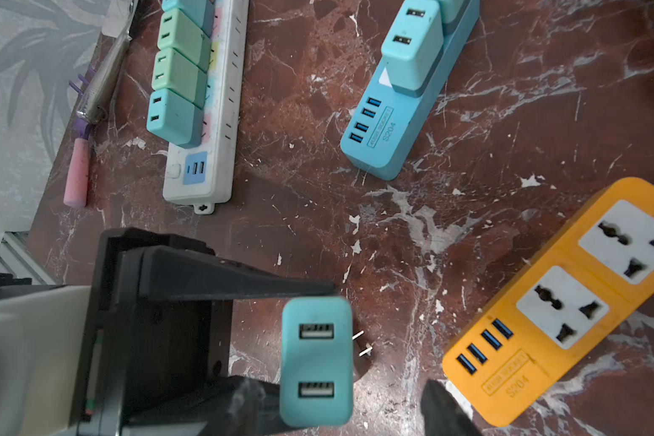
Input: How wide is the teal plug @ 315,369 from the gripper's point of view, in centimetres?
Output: 2.5 cm.
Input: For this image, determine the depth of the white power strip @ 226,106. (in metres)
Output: 0.322 m.
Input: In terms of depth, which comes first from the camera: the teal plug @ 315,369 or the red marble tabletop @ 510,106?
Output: The teal plug.
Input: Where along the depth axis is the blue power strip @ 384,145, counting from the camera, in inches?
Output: 9.1 in.
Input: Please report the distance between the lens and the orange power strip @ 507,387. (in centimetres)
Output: 17.6 cm.
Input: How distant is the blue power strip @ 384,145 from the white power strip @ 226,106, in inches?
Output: 7.8 in.
